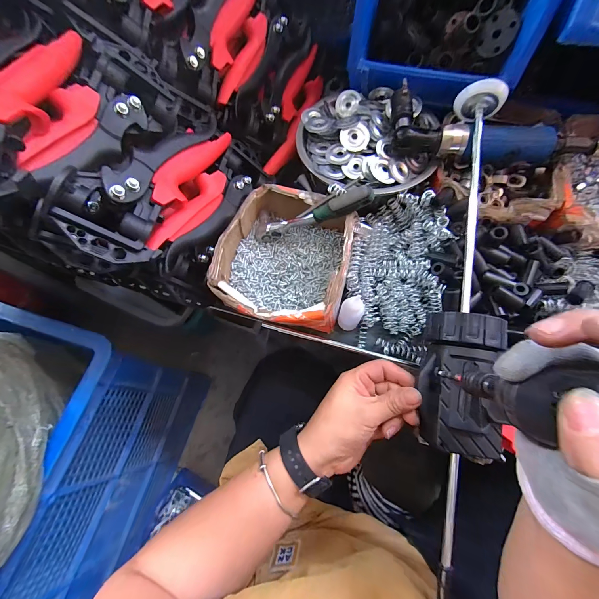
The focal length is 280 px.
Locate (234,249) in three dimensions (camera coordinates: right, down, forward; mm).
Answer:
(-81, -62, 353)

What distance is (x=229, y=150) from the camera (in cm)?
33.5

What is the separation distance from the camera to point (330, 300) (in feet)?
0.92

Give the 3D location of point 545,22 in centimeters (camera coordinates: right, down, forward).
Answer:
(23.3, -26.3, 26.9)

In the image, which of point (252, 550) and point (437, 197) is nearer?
point (252, 550)

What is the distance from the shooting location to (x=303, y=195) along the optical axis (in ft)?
1.14

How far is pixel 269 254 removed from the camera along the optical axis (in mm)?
367

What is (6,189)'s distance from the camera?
7.36 inches

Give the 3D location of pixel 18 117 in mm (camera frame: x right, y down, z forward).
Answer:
(-204, -132, 206)

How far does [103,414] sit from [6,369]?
15.9 cm

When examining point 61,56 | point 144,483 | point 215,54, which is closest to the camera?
point 61,56

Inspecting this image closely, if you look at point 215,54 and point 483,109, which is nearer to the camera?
point 483,109

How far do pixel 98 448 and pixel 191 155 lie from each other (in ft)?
1.62

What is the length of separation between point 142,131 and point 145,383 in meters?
0.46

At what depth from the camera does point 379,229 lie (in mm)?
341

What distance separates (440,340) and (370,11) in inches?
14.92

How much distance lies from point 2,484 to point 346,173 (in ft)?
1.69

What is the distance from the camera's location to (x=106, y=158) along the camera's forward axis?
0.837 feet

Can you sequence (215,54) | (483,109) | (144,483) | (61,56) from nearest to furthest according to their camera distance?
(61,56), (483,109), (215,54), (144,483)

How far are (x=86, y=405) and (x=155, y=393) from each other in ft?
0.62

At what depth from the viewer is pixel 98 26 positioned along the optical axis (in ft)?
0.87

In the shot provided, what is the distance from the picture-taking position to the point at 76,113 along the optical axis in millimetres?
242

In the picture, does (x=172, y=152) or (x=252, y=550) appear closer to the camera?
(x=252, y=550)
